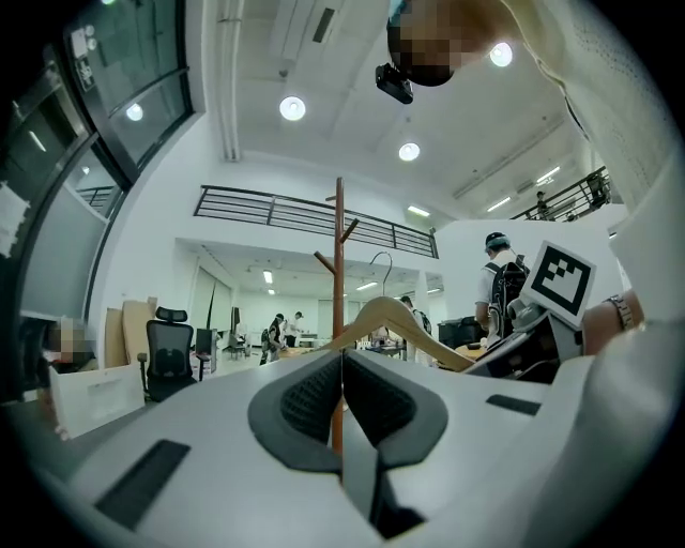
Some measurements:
Question: What is the distance between the camera and the spot at column 307, row 186?
Answer: about 3.91 m

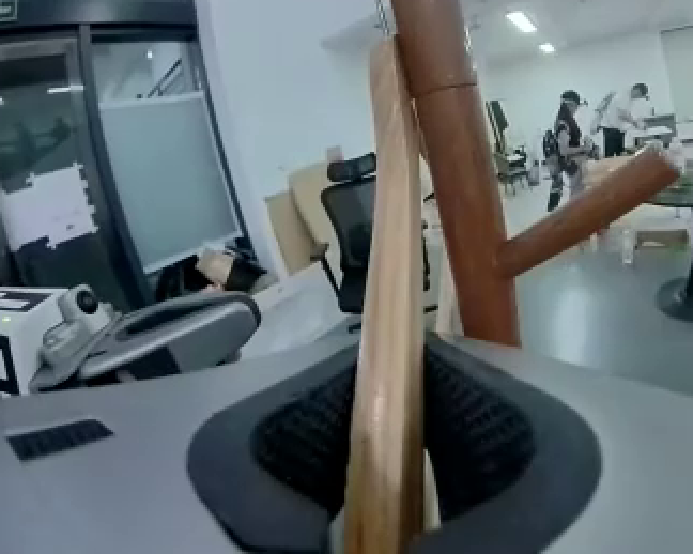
Question: What is the distance between the camera and the spot at column 563, row 122?
Answer: about 2.45 m

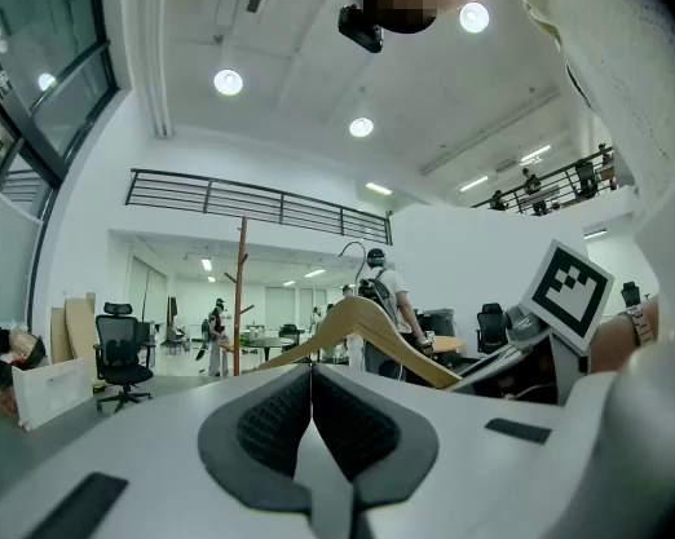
Question: What is the distance between the camera and the spot at column 186, row 212?
Answer: about 2.95 m

